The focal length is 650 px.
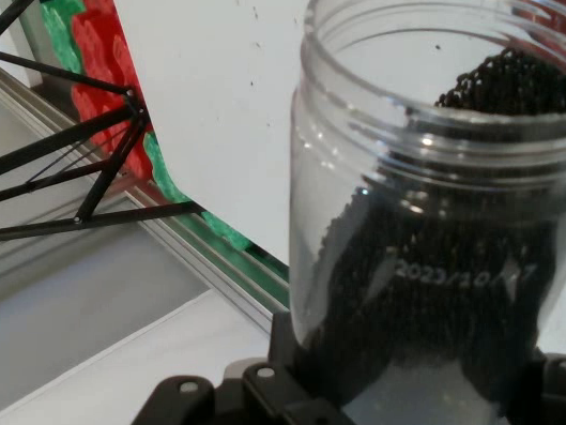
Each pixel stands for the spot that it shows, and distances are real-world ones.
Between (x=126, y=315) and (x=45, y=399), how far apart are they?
16.9 cm

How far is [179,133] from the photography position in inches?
28.28

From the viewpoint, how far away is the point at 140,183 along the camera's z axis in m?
1.099

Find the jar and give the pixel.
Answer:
(427,218)

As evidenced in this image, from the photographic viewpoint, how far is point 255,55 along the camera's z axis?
0.510 meters

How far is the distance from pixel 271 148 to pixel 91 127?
0.396 m

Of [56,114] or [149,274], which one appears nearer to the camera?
[149,274]

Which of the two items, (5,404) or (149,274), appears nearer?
(5,404)

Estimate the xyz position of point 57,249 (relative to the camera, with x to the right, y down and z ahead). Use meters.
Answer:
(-0.372, 0.062, 1.060)

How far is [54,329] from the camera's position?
90.9 cm

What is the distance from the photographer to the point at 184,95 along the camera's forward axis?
2.159 feet

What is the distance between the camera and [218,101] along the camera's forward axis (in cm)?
60.0

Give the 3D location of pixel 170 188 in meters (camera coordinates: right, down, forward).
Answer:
(-0.173, -0.036, 0.995)

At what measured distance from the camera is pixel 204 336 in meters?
0.873

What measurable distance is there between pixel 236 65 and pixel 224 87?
0.136 feet

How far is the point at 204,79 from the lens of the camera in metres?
0.604

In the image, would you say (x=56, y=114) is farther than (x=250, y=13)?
Yes

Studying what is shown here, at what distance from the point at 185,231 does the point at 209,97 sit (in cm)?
39.1
